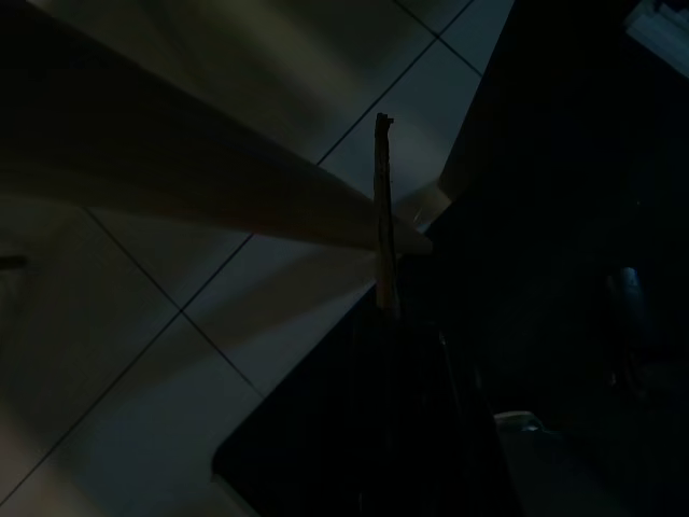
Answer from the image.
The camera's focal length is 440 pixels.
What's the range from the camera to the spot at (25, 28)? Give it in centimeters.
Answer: Measured from the camera, the spot at (25, 28) is 9.5 centimeters away.
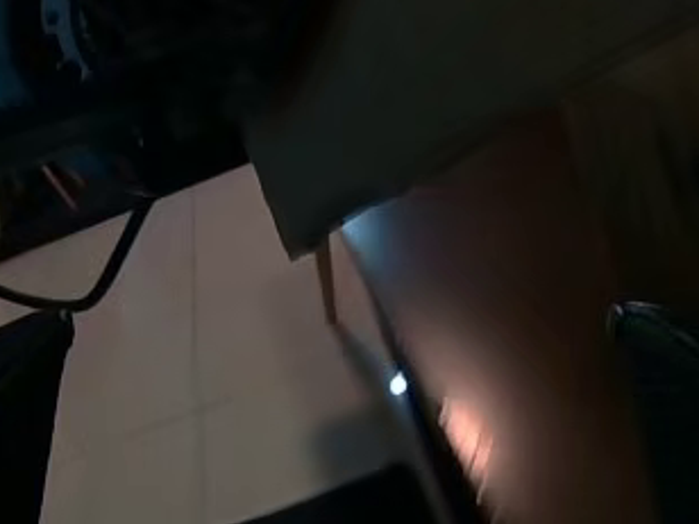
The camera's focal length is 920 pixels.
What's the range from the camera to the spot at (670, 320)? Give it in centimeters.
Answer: Measured from the camera, the spot at (670, 320) is 10.6 centimeters away.
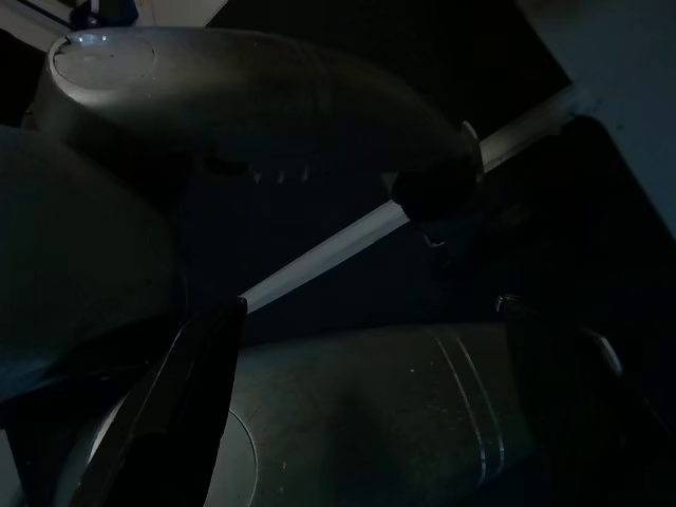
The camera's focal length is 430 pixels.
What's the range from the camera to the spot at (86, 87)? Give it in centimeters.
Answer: Measured from the camera, the spot at (86, 87) is 22.5 centimeters away.
